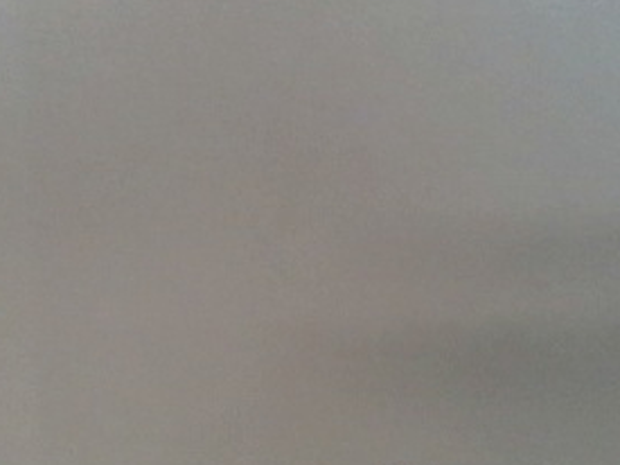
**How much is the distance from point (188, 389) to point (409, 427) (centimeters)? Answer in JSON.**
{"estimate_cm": 14.9}

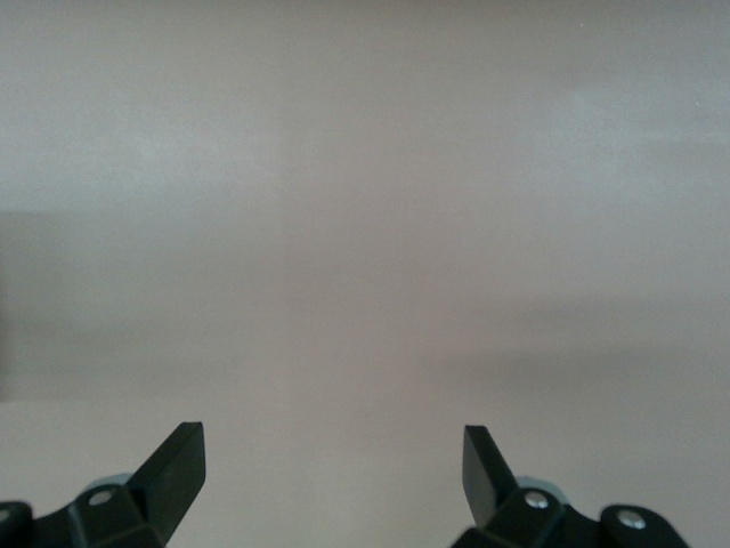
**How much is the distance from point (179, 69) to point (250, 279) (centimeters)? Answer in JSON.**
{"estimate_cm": 26.4}

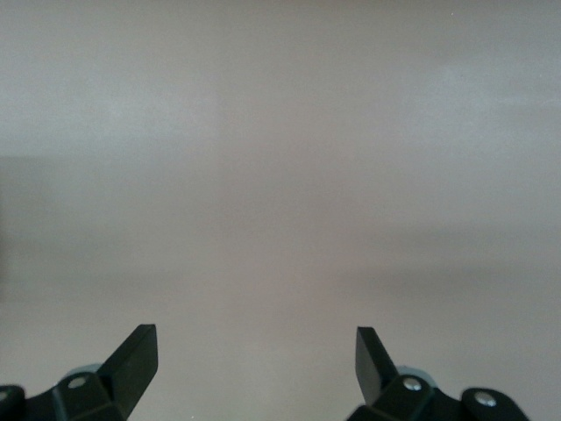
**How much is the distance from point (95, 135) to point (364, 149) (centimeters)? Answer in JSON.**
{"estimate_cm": 42.9}

